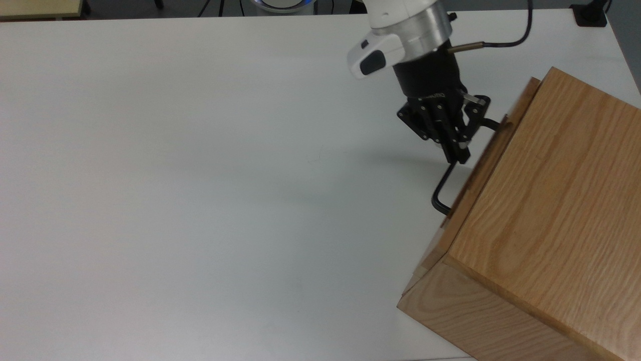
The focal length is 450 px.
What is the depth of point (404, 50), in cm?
52.0
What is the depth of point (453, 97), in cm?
56.0
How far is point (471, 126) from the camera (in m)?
0.571
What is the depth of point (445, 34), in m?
0.518
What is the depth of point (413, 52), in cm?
51.8
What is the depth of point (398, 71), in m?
0.556
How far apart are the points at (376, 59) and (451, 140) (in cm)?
16.4
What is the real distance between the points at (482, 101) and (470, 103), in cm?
1.6
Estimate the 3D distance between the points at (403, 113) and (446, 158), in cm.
9.1
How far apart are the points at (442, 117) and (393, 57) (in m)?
0.113
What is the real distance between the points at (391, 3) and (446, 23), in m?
0.074
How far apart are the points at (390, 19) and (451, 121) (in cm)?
16.5
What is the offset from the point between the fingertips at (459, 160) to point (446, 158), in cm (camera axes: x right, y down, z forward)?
-1.9, -0.2, -0.2
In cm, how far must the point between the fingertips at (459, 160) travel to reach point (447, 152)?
2.6
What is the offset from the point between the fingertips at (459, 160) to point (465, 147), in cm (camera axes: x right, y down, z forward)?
0.1, -1.6, -2.5
